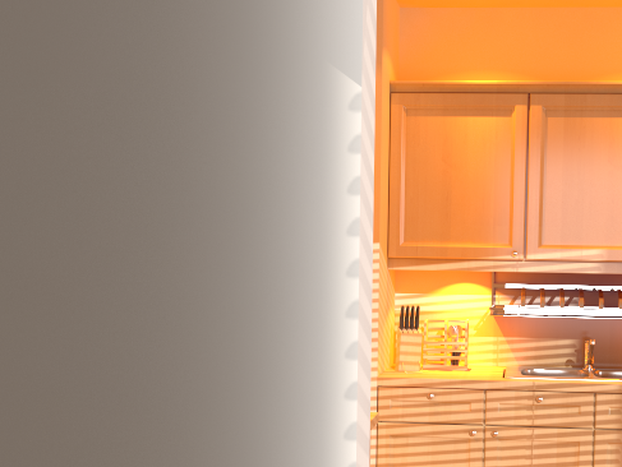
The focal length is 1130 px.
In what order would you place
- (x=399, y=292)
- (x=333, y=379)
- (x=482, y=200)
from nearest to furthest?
(x=333, y=379) < (x=482, y=200) < (x=399, y=292)

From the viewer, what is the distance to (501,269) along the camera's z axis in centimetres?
489

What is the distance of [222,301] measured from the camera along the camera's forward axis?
3.78 feet

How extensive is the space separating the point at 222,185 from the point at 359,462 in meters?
0.31

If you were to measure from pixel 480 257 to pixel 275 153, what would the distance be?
3.82 metres

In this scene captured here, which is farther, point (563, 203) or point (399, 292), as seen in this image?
point (399, 292)

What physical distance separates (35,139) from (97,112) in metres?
0.07

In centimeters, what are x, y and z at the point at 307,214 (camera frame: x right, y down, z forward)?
(0, -2, 114)

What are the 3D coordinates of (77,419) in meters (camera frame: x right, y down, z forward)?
(-0.24, 0.19, 1.18)

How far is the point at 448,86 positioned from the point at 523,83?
0.32 m

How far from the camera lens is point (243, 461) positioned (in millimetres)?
1148

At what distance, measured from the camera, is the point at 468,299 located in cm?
521

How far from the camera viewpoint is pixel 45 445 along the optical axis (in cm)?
119

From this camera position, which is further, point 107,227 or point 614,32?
point 614,32

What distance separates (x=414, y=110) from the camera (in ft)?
16.3

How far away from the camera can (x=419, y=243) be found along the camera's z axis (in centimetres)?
494

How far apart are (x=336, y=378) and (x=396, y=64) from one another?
165 inches

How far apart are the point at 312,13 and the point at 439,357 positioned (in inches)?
157

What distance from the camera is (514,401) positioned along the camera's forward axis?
458 cm

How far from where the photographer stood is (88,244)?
1182mm

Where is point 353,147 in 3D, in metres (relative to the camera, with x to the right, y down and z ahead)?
(0.04, -0.08, 1.13)

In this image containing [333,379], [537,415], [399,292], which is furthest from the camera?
[399,292]
